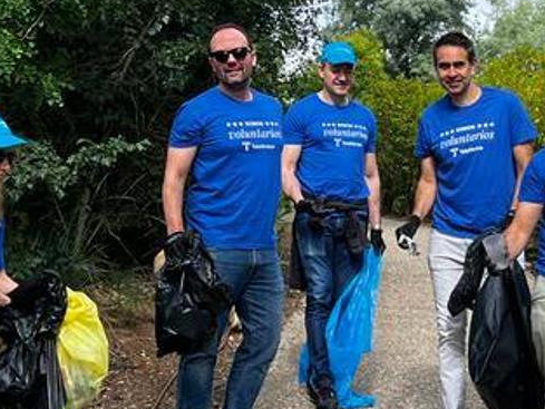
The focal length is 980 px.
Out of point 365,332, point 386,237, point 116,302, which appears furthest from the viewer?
point 386,237

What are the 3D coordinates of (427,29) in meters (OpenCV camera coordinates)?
(5.86, -6.62, 37.20)

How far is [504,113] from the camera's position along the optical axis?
4671mm

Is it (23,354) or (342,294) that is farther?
(342,294)

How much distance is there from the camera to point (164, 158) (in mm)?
8550

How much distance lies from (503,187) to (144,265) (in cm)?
471

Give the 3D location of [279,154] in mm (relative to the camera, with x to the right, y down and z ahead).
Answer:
(37, -231, 4642)

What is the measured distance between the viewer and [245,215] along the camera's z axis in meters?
4.49

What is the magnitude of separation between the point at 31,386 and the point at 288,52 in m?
6.14

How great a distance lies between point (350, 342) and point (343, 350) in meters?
0.06

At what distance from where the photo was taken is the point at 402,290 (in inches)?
387

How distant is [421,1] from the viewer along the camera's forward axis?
36.0m

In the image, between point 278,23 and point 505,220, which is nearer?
point 505,220

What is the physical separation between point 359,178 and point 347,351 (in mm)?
988

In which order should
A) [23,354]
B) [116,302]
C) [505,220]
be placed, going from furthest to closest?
[116,302]
[505,220]
[23,354]

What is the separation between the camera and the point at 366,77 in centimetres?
1763

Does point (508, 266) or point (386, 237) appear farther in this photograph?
point (386, 237)

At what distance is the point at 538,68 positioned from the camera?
13.4 metres

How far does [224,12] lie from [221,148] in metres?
4.10

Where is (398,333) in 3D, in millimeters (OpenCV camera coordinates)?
(1006, 1037, 7794)

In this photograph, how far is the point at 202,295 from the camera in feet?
14.0

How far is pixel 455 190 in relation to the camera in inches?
186

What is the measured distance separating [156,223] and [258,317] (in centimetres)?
413
